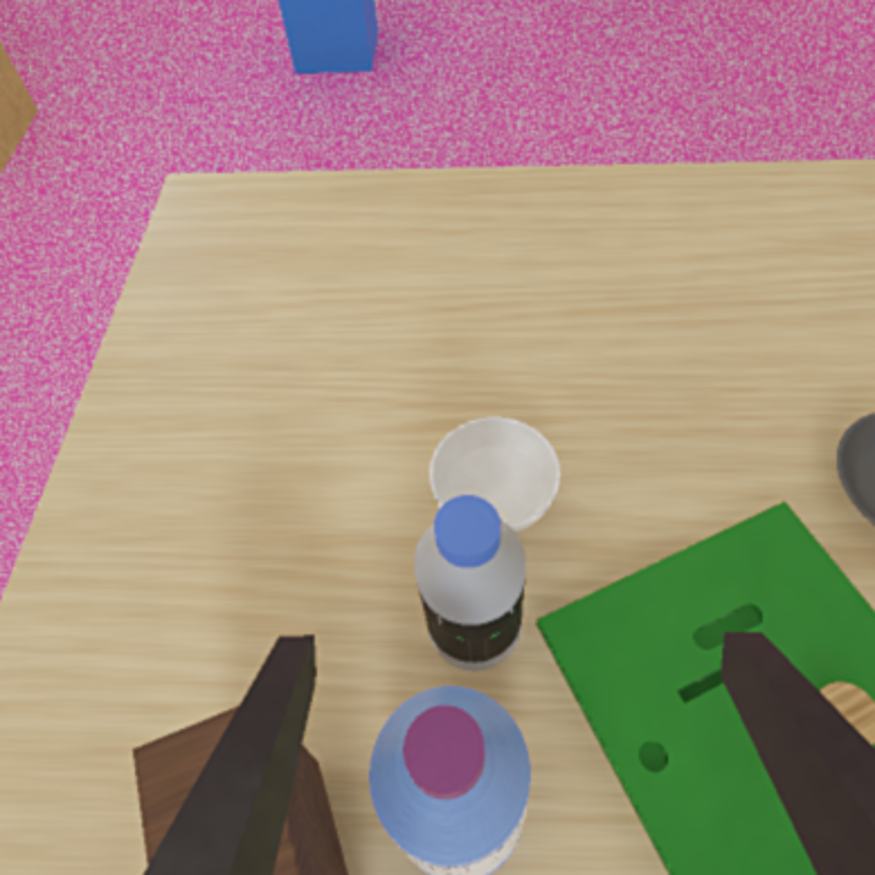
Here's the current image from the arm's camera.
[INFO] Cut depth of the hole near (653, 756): 5 millimeters
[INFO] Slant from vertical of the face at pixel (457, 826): 37 degrees
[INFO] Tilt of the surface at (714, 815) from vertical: 90 degrees
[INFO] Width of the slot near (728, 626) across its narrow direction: 13 millimeters
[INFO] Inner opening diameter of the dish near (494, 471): 76 millimeters
